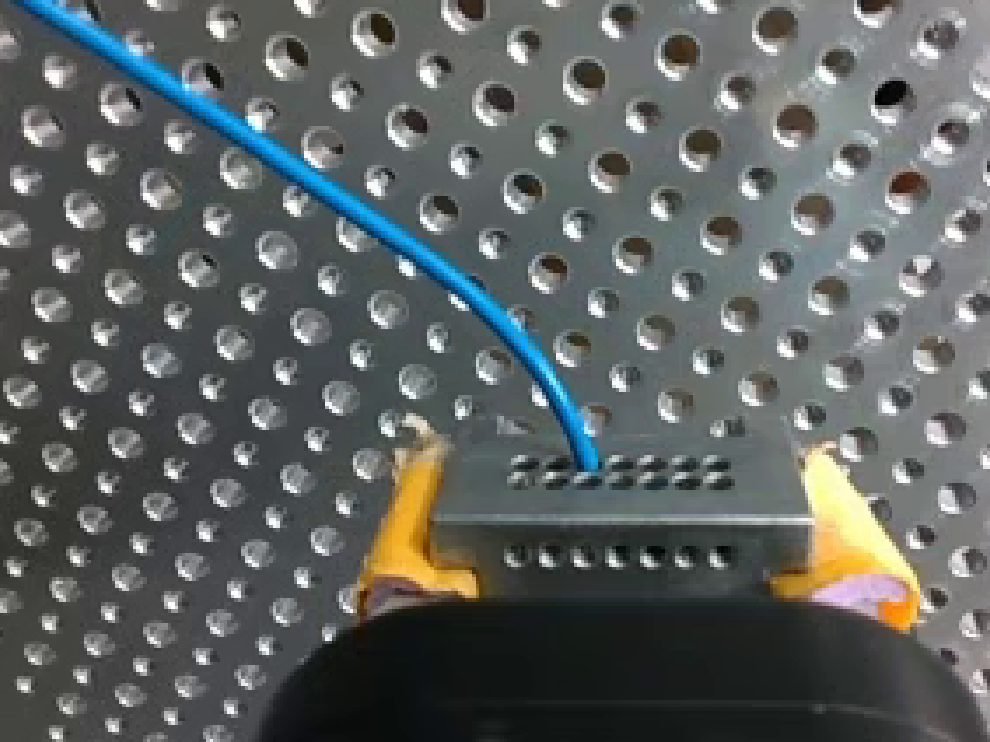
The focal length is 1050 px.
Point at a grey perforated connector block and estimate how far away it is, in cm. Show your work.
Position in the image: (683, 523)
Edges: (434, 518), (809, 513)
Size in pixels = √((809 − 434)² + (518 − 513)²) = 375 px
Real size ≈ 3.8 cm
Depth = focal length × real size ÷ size in pixels = 1050 × 3.8 ÷ 375 = 10.6 cm
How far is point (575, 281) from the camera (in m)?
0.24
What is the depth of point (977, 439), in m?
0.25
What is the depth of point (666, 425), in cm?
25.7
